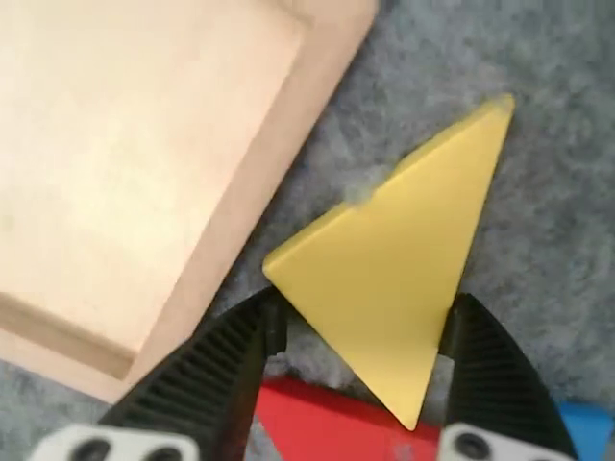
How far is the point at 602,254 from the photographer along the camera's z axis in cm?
11.6

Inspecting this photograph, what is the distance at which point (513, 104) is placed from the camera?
0.098m

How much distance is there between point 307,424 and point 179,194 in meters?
0.075

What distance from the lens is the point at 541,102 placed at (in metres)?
0.102

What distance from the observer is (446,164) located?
9.9cm

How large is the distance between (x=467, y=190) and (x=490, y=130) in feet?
0.046

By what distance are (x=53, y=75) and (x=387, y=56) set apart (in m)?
0.076

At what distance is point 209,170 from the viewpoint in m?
0.106

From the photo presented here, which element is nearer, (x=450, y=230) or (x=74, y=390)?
(x=450, y=230)

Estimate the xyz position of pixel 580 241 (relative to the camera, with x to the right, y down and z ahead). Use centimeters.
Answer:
(6.9, 0.3, 11.4)

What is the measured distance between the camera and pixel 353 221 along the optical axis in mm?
103

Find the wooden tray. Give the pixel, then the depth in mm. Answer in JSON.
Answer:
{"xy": [258, 181], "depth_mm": 101}

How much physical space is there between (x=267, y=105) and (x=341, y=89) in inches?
0.69

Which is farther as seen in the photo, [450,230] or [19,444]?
[19,444]

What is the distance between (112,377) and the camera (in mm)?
120

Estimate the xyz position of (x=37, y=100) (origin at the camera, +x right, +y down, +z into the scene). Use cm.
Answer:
(-6.4, -3.0, 10.0)

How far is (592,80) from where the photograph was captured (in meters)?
0.100

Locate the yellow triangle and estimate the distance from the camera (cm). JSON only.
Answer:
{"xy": [394, 260], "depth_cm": 10.6}
